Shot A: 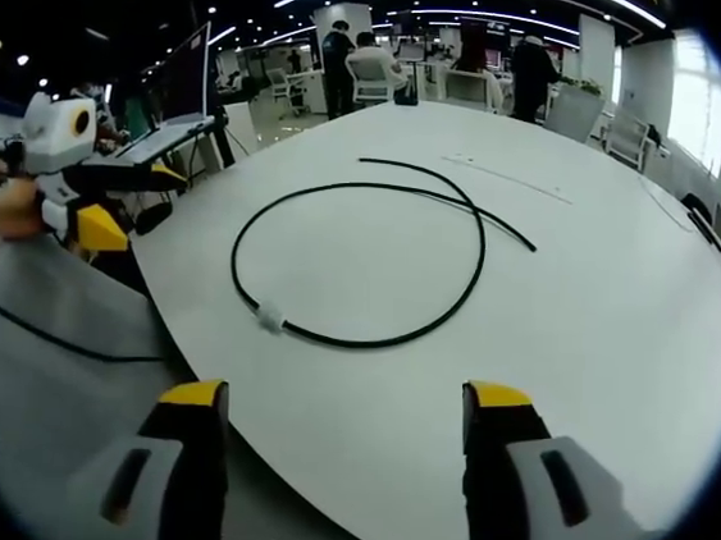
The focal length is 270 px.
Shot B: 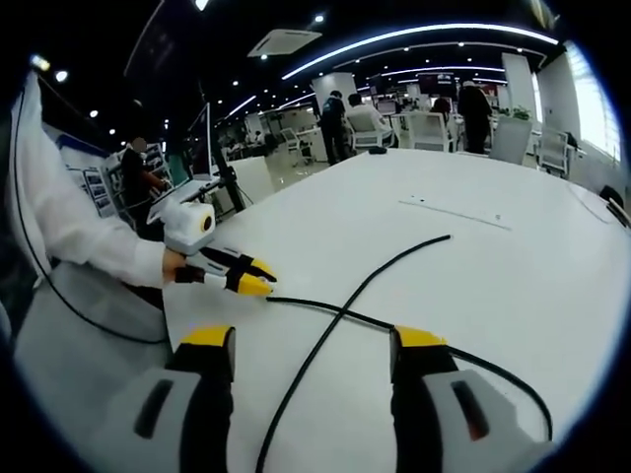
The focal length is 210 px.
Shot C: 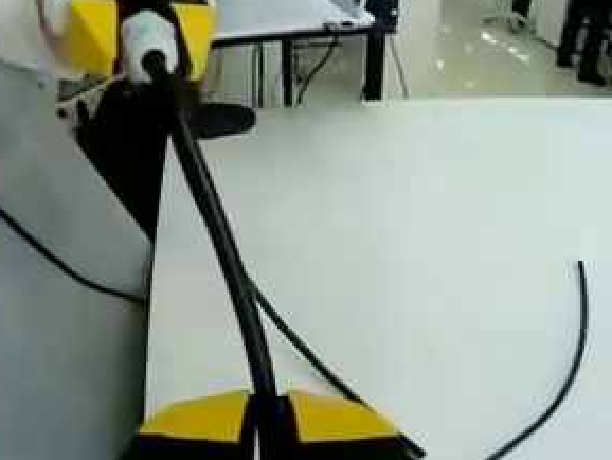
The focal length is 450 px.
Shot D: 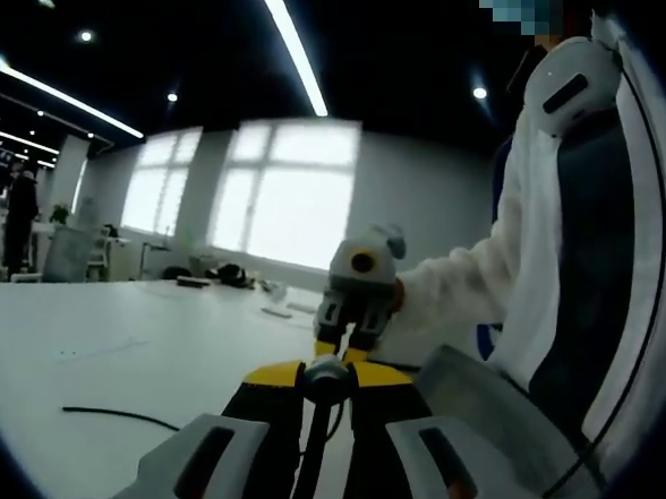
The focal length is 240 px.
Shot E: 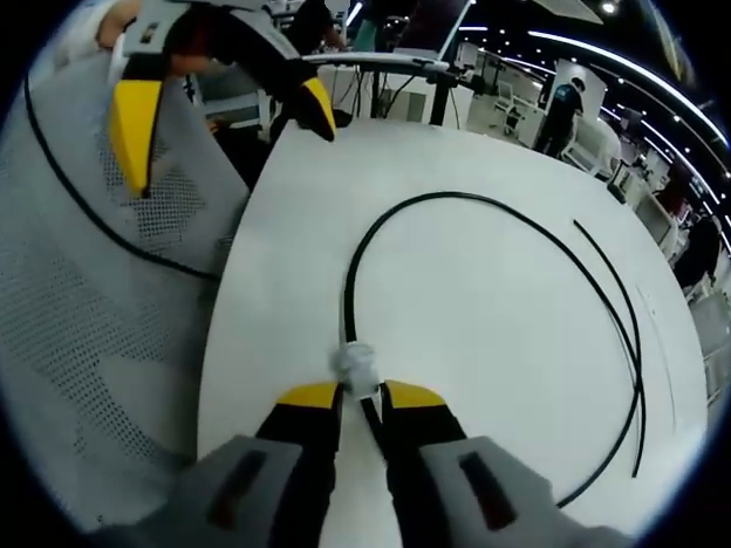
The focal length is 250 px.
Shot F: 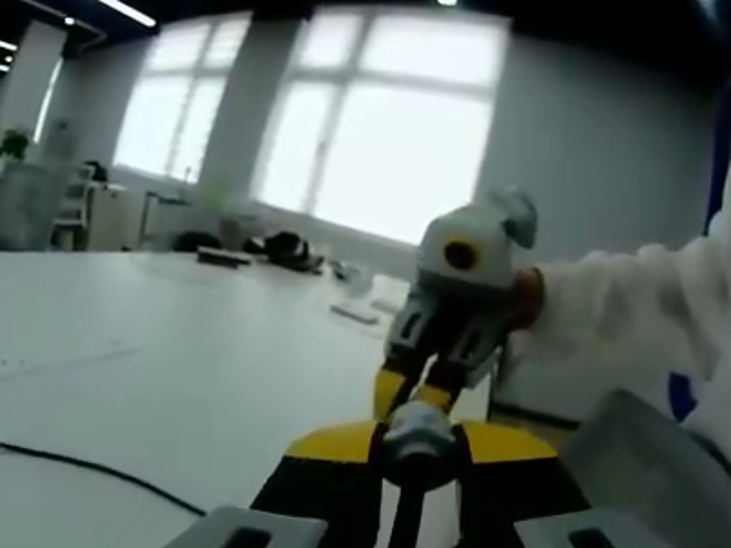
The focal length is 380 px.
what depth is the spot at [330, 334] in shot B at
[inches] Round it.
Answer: Depth: 9 inches.
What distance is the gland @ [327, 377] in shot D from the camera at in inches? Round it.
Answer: About 4 inches from the camera.
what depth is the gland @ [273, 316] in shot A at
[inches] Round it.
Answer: Around 10 inches.
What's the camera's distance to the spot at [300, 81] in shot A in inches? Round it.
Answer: About 145 inches from the camera.
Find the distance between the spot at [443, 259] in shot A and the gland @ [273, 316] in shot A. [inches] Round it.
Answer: About 8 inches, straight-line.
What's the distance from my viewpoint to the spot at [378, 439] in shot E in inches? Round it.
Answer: It's about 5 inches away.
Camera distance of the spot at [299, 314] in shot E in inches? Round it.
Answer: Somewhere near 6 inches.
